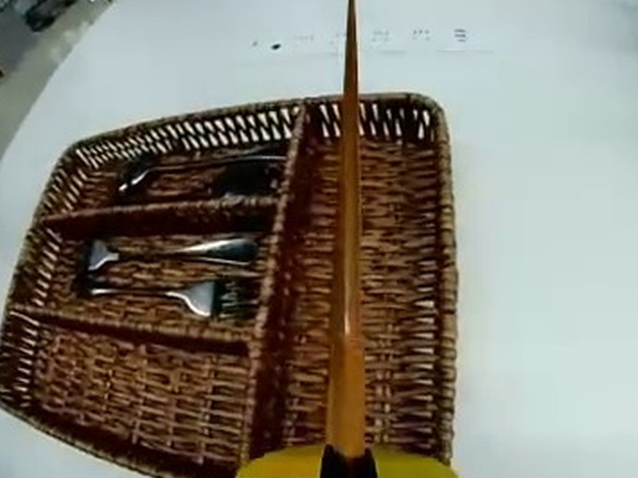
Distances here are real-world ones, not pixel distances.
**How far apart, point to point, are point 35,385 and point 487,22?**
59 cm or so.

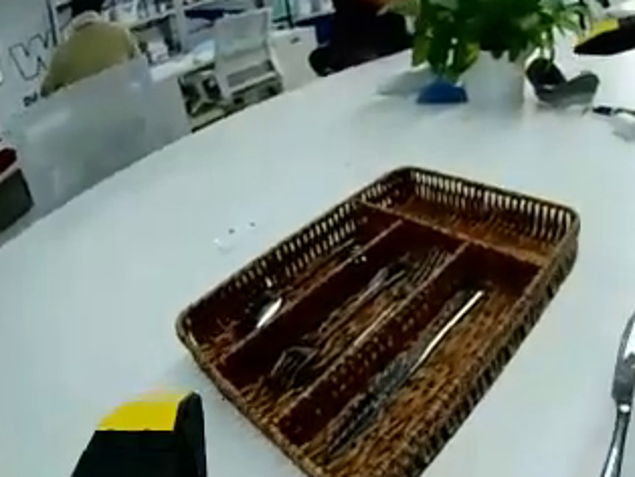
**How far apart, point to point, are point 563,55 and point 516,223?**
107 cm or so.

